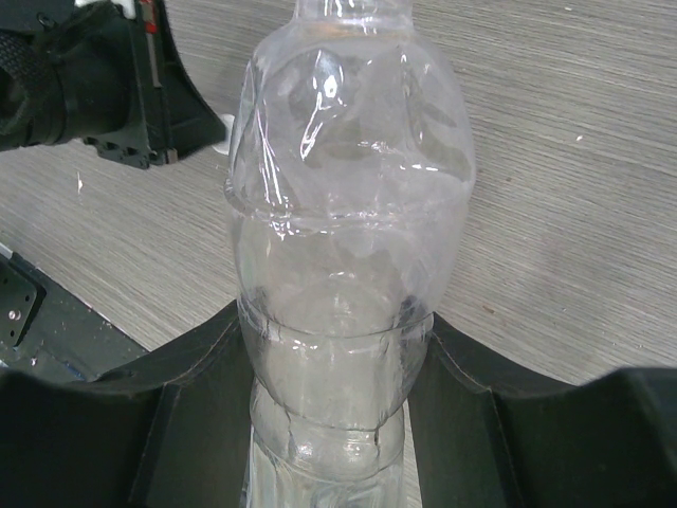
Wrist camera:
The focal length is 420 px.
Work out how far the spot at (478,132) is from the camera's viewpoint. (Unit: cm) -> 28.8 cm, roughly.
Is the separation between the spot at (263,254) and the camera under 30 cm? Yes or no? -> yes
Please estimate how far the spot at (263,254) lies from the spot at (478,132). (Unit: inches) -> roughly 8.7 in
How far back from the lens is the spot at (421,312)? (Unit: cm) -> 12.1 cm, roughly.
